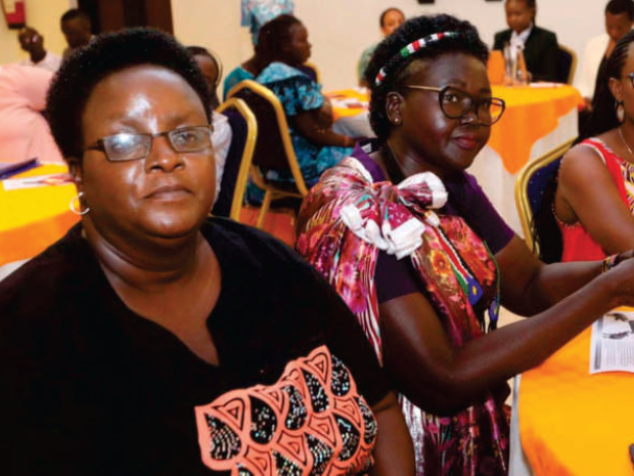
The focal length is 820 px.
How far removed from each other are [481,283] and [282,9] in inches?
172

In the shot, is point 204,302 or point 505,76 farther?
point 505,76

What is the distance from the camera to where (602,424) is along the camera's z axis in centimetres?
119

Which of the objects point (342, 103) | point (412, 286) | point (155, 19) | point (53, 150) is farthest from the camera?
point (155, 19)

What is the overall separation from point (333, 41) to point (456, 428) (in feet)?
25.5

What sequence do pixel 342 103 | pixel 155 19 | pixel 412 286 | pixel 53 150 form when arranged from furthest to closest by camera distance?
pixel 155 19
pixel 342 103
pixel 53 150
pixel 412 286

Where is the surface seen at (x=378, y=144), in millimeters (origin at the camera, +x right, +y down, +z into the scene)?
(150, -226, 1993)

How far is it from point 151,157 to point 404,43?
0.79 meters

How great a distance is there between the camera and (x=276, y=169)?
4742 millimetres

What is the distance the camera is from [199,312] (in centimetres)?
130

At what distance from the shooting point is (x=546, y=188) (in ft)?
7.93

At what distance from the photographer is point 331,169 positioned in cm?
180

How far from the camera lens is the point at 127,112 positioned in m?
1.22

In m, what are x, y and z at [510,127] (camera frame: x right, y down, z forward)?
(1.18, -0.68, 4.99)

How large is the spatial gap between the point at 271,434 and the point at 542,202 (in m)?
1.48

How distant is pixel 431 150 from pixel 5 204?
158 cm

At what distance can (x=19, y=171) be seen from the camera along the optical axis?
3.33 metres

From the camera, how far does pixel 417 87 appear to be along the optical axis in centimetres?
176

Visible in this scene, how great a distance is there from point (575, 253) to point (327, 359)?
1.33 meters

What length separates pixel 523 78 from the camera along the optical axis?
20.1 feet

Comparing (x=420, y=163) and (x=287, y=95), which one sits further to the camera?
(x=287, y=95)

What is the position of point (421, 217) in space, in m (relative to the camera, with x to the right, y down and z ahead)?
(0.21, -0.04, 1.64)

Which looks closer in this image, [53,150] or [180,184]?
[180,184]
